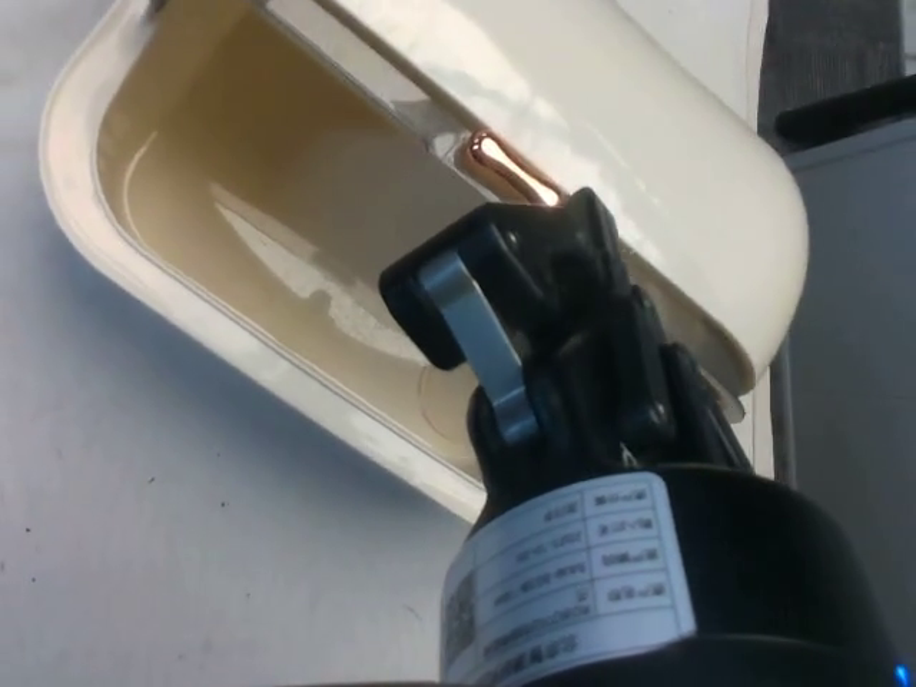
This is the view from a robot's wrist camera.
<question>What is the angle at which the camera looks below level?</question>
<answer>74 degrees.</answer>
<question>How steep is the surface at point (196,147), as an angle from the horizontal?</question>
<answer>0 degrees.</answer>
